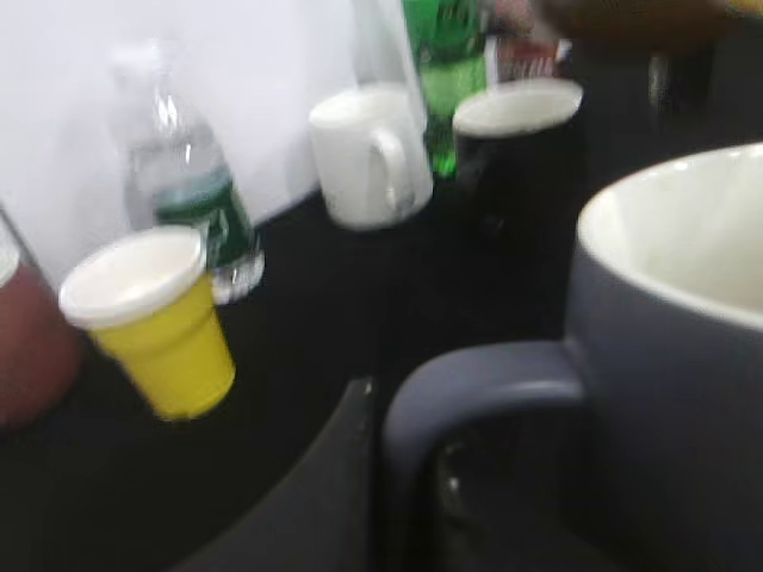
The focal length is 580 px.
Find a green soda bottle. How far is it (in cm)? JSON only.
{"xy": [446, 36], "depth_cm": 44.8}
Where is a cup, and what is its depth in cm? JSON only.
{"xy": [136, 327], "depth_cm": 27.5}
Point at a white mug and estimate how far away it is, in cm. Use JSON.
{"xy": [374, 173], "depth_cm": 42.5}
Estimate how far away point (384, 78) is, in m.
0.560
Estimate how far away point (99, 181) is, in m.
0.416
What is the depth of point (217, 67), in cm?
45.0
